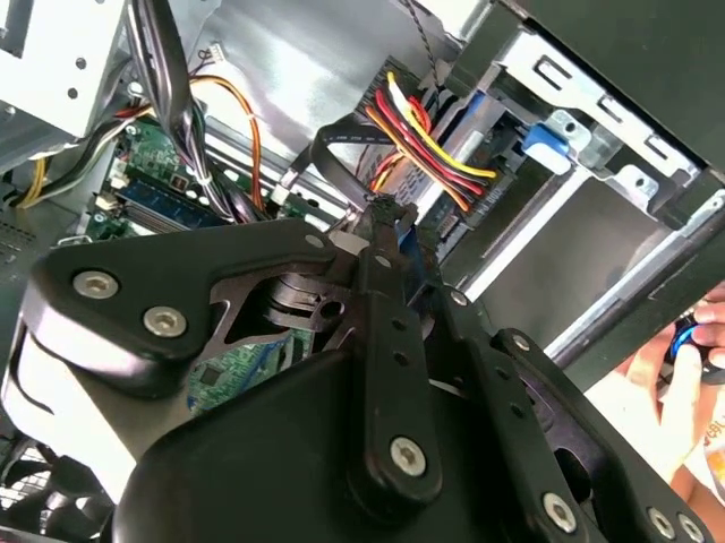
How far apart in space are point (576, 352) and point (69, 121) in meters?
0.20

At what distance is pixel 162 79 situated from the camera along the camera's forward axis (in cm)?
17.4

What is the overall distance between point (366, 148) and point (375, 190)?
0.05 m

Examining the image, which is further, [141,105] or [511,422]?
[141,105]

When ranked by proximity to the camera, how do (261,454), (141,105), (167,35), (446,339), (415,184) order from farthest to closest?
(141,105) > (415,184) > (167,35) > (446,339) > (261,454)

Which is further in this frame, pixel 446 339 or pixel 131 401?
pixel 446 339

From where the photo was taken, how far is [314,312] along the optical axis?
0.368ft

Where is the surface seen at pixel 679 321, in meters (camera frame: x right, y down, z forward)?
(0.265, 0.044, 0.370)

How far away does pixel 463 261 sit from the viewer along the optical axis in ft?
0.60

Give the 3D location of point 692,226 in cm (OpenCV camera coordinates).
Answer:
(11.9, -1.5, 15.9)

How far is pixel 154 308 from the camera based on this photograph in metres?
0.07

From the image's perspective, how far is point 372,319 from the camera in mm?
89

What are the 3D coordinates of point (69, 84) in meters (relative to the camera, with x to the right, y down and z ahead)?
(-0.090, -0.057, 0.137)

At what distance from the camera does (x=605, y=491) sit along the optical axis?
0.281 feet

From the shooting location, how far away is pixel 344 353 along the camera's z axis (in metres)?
0.09

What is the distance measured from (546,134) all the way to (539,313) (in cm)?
11.1

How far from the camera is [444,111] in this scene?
0.21 meters

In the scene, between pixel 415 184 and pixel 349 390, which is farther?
pixel 415 184

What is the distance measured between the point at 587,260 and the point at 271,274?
0.573ft

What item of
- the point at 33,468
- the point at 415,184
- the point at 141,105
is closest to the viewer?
the point at 415,184

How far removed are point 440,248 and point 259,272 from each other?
3.92 inches

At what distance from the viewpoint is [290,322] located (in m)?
0.11

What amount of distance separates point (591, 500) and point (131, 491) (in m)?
0.09
